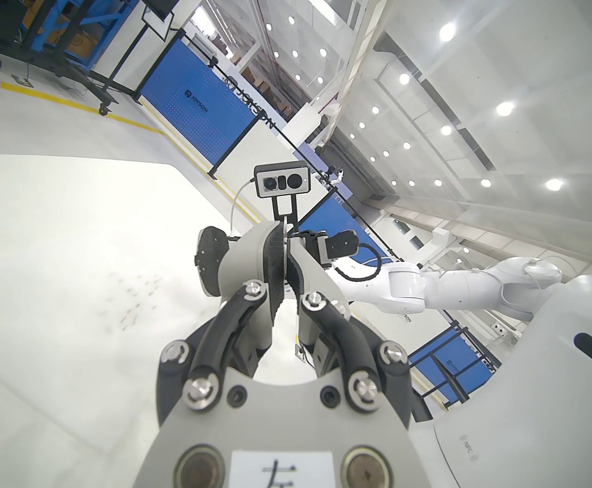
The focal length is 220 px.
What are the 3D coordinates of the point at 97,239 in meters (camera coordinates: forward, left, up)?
(0.301, 0.269, 0.007)

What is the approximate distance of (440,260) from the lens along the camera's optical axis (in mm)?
5681

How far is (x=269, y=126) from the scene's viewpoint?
3.05 metres

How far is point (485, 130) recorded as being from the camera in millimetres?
3363

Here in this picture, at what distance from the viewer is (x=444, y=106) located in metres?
3.72

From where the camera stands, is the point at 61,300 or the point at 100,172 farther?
the point at 100,172

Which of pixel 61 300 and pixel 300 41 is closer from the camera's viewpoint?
pixel 61 300

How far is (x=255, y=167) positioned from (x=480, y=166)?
560.7cm

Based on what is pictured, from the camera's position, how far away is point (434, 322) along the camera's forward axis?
11.667 ft

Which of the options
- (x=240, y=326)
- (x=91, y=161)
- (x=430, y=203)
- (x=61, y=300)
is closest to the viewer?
(x=240, y=326)

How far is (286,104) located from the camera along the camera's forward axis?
6126 mm

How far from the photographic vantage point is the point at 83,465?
15.1 centimetres

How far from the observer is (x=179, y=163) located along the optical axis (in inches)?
102.88

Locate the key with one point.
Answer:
[288,230]

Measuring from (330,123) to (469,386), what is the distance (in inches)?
248.89

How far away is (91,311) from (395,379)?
0.30 metres

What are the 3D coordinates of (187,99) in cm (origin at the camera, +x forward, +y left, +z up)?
(294.8, 138.0, 198.3)

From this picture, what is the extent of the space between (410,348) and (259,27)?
7.34m
